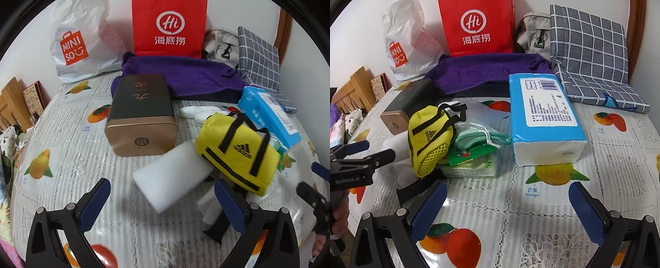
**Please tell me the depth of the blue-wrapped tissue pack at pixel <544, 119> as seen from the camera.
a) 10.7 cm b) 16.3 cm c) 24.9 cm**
b) 16.3 cm

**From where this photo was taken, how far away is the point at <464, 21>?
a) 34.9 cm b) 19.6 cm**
a) 34.9 cm

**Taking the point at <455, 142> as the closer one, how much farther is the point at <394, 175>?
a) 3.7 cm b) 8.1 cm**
a) 3.7 cm

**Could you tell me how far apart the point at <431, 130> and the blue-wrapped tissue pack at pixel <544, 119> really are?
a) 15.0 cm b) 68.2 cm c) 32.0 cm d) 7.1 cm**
a) 15.0 cm

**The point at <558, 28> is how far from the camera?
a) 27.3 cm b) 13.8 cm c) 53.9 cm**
a) 27.3 cm

